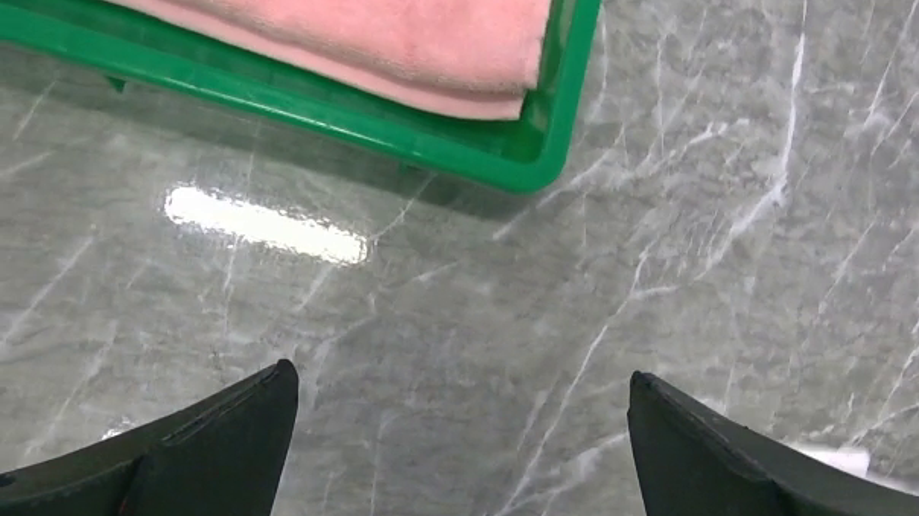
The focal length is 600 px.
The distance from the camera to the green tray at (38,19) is 20 centimetres.
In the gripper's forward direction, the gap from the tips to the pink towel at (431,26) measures 19 centimetres.
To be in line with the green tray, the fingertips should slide 15 centimetres left.
